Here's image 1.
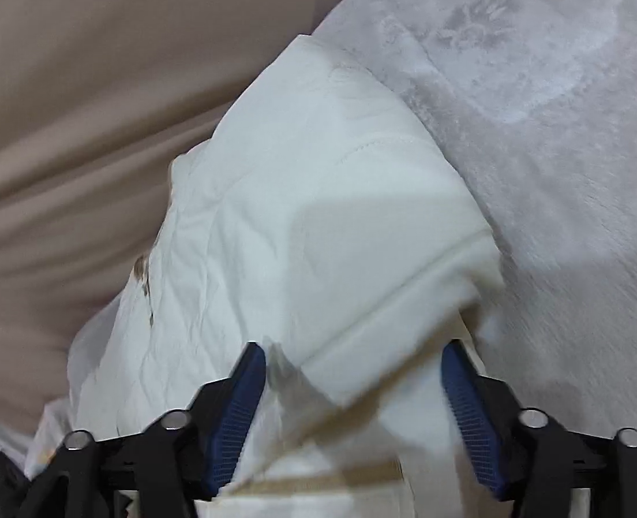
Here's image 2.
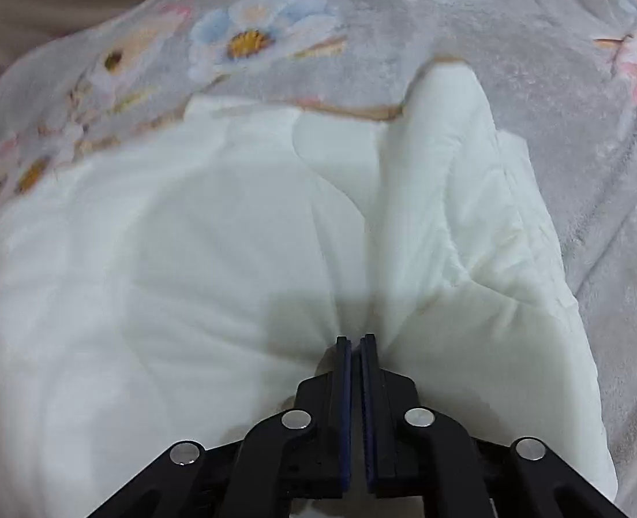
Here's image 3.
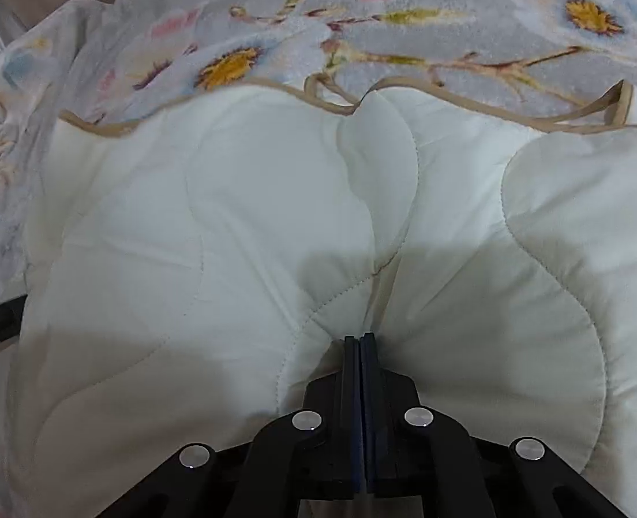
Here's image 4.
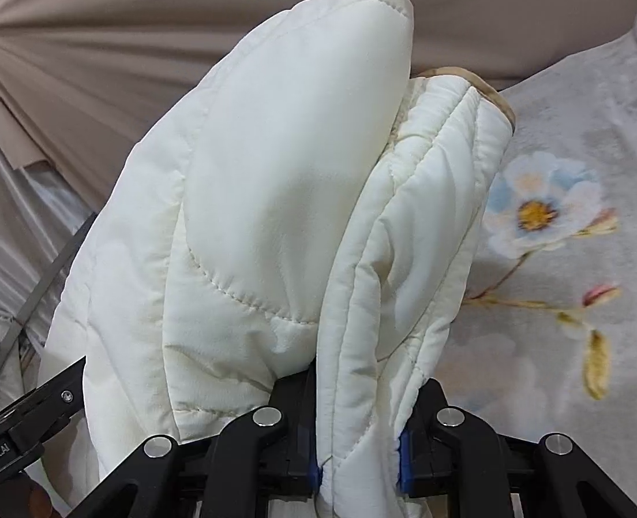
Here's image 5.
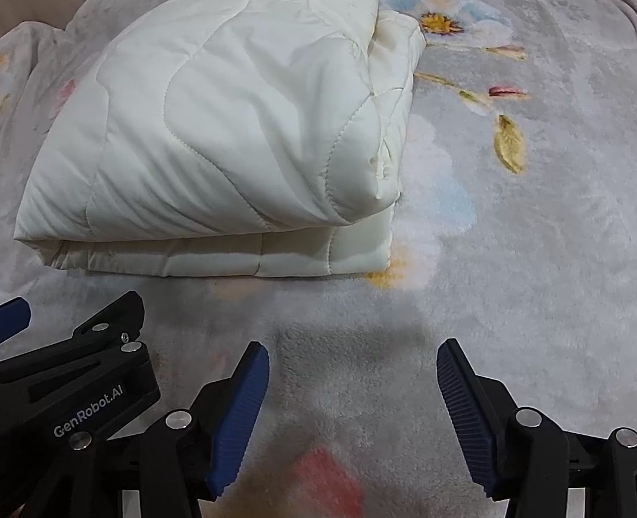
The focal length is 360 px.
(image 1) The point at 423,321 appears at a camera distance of 110 mm.
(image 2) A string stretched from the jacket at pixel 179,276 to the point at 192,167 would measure 55 mm.
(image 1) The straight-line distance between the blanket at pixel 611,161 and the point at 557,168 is 25 mm.
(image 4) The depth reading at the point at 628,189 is 284 mm.
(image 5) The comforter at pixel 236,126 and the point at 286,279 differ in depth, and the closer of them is the comforter at pixel 236,126.
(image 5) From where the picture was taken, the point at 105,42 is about 430 mm away.
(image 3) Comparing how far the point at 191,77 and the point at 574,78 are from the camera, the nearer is the point at 574,78.
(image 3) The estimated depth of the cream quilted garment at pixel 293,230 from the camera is 146 mm.
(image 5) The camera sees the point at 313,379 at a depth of 177 mm.
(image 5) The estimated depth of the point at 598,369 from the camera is 151 mm.
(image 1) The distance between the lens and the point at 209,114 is 377 mm.
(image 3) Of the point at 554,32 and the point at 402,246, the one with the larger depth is the point at 554,32.
